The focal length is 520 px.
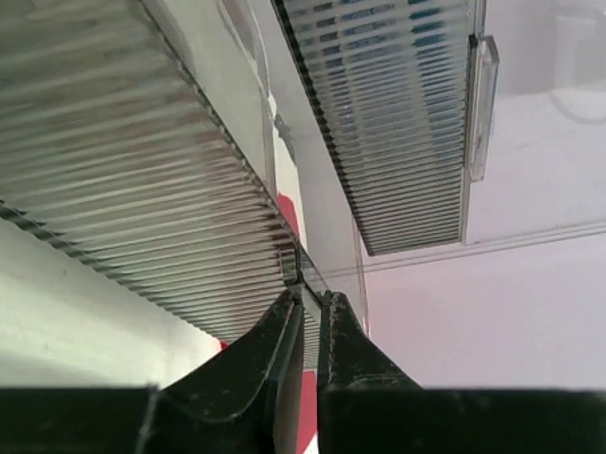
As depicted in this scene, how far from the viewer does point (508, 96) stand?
0.753 meters

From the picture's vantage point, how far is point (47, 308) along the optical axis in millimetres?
192

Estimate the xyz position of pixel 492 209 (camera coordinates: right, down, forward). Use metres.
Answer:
(0.263, -0.024, 0.713)

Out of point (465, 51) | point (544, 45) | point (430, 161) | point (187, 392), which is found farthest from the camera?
point (544, 45)

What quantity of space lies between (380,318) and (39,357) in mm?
561

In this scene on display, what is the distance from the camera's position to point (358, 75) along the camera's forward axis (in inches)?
6.27

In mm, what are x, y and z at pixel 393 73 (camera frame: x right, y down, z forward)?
(28, -47, 160)

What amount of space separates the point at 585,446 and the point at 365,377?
0.055m

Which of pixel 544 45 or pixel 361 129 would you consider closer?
pixel 361 129

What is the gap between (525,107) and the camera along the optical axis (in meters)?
0.747

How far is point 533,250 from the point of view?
0.683 metres

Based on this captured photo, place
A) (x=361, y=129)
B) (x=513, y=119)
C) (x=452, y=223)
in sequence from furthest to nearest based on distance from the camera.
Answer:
(x=513, y=119)
(x=452, y=223)
(x=361, y=129)

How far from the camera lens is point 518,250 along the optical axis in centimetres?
68.7

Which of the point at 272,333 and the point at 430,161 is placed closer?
the point at 272,333

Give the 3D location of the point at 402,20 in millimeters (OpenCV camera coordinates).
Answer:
(27, -55, 139)

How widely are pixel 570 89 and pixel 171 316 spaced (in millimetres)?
690

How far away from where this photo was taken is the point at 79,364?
0.666ft

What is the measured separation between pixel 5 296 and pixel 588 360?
66.0 cm

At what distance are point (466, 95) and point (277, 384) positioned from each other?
0.124 m

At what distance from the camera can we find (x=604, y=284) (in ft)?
2.134

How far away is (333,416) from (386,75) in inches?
5.62

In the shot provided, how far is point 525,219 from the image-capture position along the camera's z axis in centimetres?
69.9

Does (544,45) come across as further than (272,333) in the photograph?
Yes
